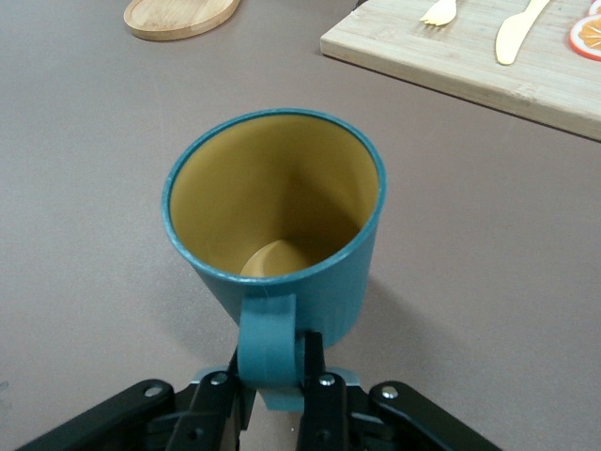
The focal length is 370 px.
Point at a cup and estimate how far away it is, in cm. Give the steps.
Pixel: (274, 196)
Opposite edges: (234, 118), (344, 334)
Span in the image = √((344 − 234)² + (334 − 118)²) = 242 px
Real span ≈ 11.3 cm
Distance = focal length × real span / span in the image = 370 × 11.3 / 242 = 17.3 cm
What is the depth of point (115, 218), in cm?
26.1
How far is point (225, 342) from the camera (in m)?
0.200
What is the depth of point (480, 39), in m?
0.316
